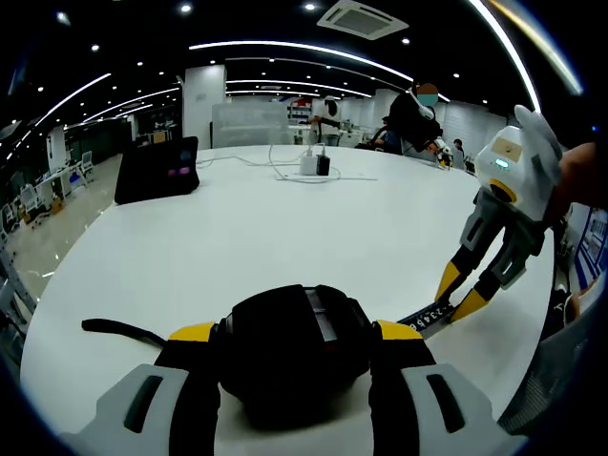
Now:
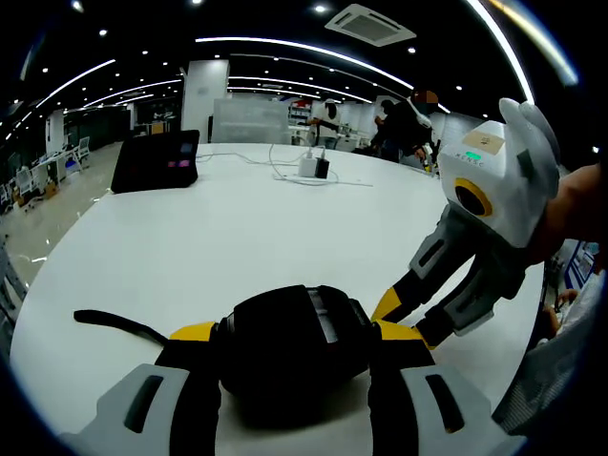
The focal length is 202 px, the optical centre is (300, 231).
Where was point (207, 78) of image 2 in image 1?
[205, 84]
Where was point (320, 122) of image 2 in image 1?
[321, 120]
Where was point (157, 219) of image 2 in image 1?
[160, 227]
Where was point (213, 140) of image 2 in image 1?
[214, 145]
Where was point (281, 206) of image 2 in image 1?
[282, 206]
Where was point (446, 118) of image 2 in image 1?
[446, 107]
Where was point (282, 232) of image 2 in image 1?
[284, 232]
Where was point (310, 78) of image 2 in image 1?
[308, 77]
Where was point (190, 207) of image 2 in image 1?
[192, 213]
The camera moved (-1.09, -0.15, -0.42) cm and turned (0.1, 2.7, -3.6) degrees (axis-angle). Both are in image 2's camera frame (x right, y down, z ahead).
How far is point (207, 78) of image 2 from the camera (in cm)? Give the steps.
Match in image 1: (205, 84)
Lens distortion: too large to triangulate
Estimated depth ≈ 348.0 cm
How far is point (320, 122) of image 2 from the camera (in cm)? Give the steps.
Match in image 1: (321, 120)
Lens distortion: too large to triangulate
Estimated depth ≈ 265.2 cm
